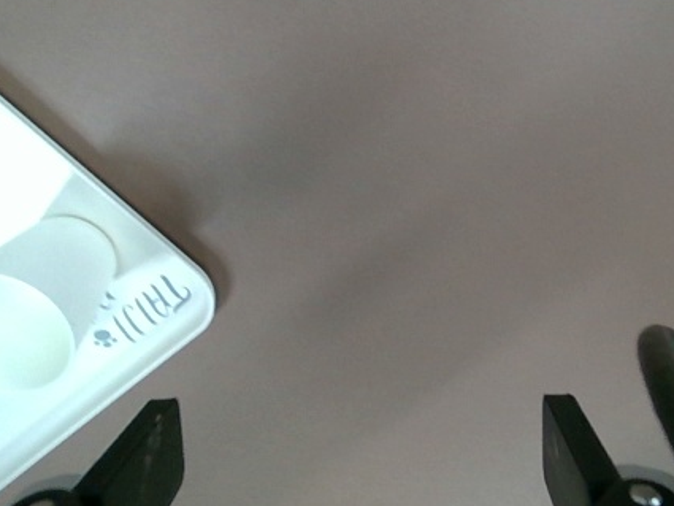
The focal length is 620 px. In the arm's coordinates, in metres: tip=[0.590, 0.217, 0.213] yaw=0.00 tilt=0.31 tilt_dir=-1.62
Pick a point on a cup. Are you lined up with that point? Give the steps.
Cup: pixel (8, 322)
Where the gripper would land: (383, 132)
Error right in the picture ≈ -0.199 m
Error up in the picture ≈ -0.078 m
Picture right, in the arm's axes = (cos(yaw), sin(yaw)) = (cos(0.00), sin(0.00)) = (1.000, 0.000)
Picture up, in the arm's axes = (-sin(yaw), cos(yaw)) = (0.000, 1.000)
Move = error right × picture right + error up × picture up = -0.199 × (1.000, 0.000) + (-0.078) × (0.000, 1.000) = (-0.199, -0.078) m
Goal = tip + move = (0.590, 0.217) + (-0.199, -0.078) = (0.391, 0.139) m
Distance to move = √((-0.199)² + (-0.078)²) = 0.214 m
Lined up (within 0.02 m)? 0.214 ≥ 0.02, so no
